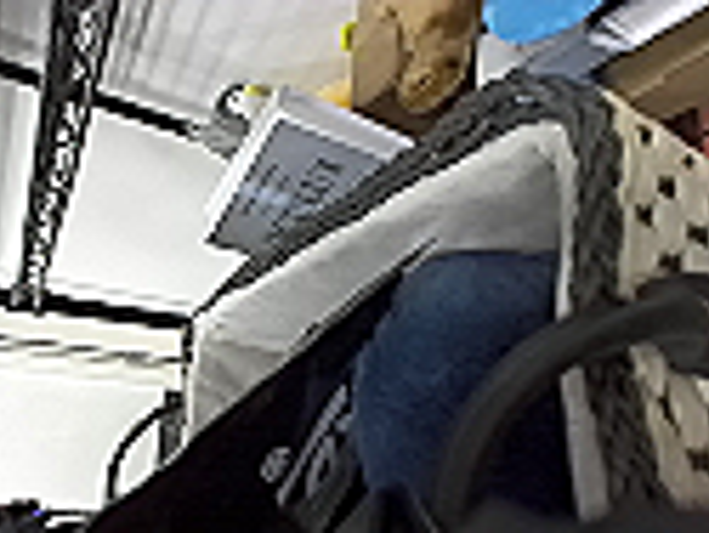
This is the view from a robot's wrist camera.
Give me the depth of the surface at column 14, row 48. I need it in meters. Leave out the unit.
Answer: 0.651
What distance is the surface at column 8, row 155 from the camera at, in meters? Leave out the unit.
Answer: 0.854
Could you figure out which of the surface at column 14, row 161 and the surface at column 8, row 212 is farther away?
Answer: surface at column 8, row 212
